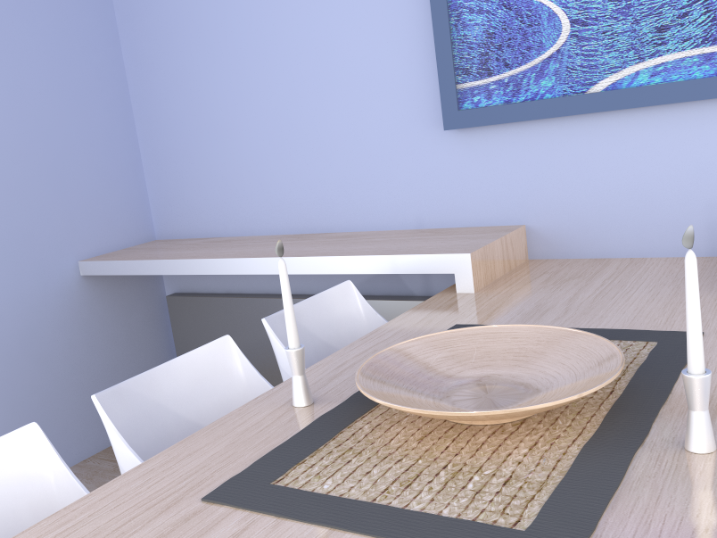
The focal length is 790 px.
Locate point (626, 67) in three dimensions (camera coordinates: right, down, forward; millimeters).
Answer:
(798, -601, 2392)

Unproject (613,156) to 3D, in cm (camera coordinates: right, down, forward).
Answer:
(81, -36, 254)

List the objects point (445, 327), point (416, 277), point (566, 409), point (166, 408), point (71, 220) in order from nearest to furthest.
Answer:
point (566, 409), point (166, 408), point (445, 327), point (416, 277), point (71, 220)

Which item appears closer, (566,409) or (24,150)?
(566,409)

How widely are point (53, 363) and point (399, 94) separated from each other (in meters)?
1.79

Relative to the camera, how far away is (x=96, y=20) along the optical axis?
345 cm

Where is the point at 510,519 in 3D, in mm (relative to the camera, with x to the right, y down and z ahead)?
(208, 343, 1090)

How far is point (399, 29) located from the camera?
2.82 metres

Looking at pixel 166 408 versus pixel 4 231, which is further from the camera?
pixel 4 231

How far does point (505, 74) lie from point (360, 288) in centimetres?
103

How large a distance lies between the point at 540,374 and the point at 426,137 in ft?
4.84

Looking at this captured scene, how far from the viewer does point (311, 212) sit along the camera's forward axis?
3.21 m

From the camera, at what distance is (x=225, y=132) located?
3354mm

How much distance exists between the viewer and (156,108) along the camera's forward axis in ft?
11.6

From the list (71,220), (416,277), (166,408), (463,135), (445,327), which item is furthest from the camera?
(71,220)

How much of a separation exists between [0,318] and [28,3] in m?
1.28

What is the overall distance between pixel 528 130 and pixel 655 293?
78 centimetres

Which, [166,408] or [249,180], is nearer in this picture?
[166,408]

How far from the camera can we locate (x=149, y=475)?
4.54 ft

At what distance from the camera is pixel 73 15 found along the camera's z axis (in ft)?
11.0

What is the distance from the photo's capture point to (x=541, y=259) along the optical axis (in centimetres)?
274

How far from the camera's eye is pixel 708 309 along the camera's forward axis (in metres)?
1.93

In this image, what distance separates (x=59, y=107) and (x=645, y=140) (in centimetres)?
230
